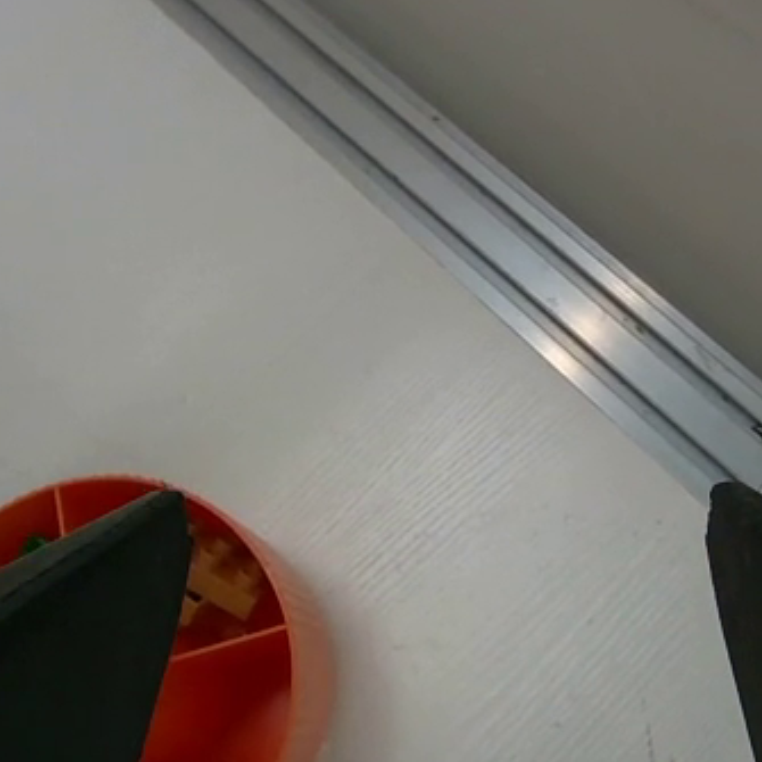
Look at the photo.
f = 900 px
Should a hand pushing the metal rail at (656, 383) toward the gripper rest on its right side, camera's view? yes
If a perception system reported the metal rail at (656, 383)'s side relative to the gripper in the camera view with left and right swapped by a bug, which side would it report, left or right? left
